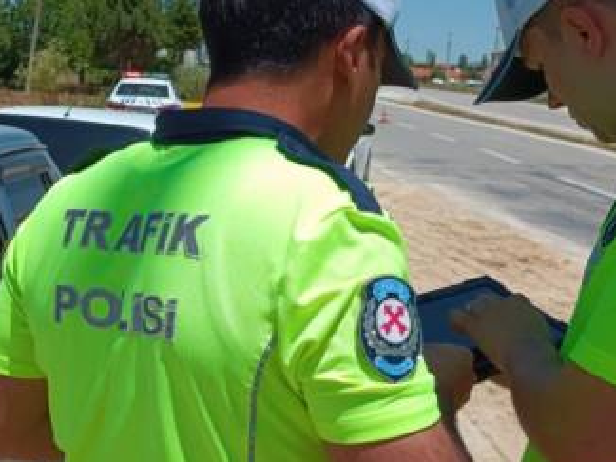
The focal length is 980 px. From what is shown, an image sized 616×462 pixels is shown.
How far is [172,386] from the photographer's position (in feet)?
3.97

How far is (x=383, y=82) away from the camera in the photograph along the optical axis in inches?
62.4

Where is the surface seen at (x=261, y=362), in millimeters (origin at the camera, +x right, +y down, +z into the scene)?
(-55, 155, 1163)

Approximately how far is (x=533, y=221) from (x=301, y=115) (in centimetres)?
1242

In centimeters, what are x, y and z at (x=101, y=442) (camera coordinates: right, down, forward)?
(-28, 28, 130)

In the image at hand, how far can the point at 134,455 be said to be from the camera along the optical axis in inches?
49.7

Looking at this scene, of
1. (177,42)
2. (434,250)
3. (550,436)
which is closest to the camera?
(550,436)

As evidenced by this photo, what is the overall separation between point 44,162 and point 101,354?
10.1 feet

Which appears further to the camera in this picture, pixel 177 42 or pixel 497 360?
pixel 177 42

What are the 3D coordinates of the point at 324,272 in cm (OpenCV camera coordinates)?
(2, 5, 115)

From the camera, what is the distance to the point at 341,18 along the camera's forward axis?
4.33 ft

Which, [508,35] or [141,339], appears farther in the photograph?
[508,35]

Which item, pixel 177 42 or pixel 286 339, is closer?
pixel 286 339

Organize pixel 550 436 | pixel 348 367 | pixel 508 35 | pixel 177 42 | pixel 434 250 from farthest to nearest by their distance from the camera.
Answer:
pixel 177 42 → pixel 434 250 → pixel 508 35 → pixel 550 436 → pixel 348 367

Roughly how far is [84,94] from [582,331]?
6186 centimetres

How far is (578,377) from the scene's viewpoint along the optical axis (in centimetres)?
136

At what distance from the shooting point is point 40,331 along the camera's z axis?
1.37m

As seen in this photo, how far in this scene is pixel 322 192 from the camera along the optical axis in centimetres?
119

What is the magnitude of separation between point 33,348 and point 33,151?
277cm

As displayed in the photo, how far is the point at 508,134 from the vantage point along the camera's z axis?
3193cm

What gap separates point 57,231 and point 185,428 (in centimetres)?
35

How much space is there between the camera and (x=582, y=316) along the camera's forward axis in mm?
1464

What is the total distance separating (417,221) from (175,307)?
37.8 feet
